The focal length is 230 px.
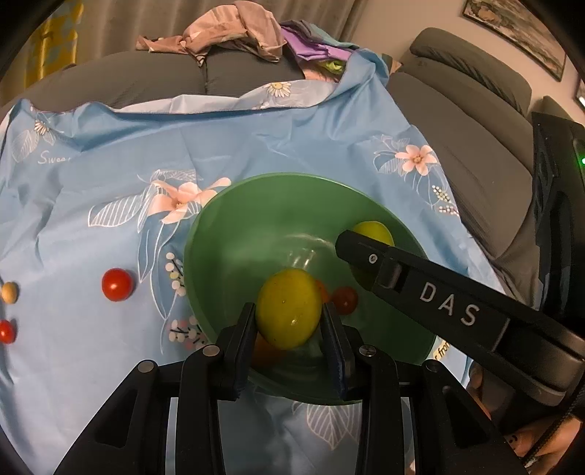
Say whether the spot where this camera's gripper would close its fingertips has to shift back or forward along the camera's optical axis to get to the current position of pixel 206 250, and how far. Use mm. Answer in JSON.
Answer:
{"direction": "forward", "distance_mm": 34}

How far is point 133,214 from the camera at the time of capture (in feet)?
0.67

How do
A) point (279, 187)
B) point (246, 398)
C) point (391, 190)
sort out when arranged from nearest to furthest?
point (246, 398), point (279, 187), point (391, 190)

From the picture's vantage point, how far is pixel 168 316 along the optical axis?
0.16 metres

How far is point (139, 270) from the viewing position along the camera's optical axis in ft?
0.61

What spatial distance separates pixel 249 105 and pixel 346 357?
517mm

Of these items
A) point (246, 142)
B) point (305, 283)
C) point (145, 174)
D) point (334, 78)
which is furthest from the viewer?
point (334, 78)

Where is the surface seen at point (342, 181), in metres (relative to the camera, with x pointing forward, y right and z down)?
(0.401, 0.095, -0.130)

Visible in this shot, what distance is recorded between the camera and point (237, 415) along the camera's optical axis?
0.436ft

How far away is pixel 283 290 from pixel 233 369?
0.05 m

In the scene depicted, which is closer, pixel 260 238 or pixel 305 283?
pixel 305 283

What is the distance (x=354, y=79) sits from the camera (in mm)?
443

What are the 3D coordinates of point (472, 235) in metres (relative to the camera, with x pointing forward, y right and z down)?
(0.501, 0.529, -0.043)

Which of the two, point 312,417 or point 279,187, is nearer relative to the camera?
point 312,417

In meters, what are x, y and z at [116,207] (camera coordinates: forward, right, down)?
(0.193, -0.194, -0.048)

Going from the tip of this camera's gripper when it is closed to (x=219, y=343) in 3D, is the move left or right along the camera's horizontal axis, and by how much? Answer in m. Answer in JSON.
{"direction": "left", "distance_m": 0.030}

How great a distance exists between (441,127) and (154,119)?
0.78 meters

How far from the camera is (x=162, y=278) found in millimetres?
165

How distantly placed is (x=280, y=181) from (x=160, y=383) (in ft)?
0.63

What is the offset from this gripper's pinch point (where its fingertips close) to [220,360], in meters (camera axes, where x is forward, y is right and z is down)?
(-0.057, -0.026, 0.006)

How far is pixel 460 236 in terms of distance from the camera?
1.246 feet

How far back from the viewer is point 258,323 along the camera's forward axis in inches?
4.21

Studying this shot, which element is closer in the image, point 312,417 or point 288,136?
point 312,417

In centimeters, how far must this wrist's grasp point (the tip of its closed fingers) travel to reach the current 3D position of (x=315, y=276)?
10.7

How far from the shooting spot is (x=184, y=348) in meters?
0.14

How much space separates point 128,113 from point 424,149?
0.69 meters

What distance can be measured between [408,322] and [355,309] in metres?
0.06
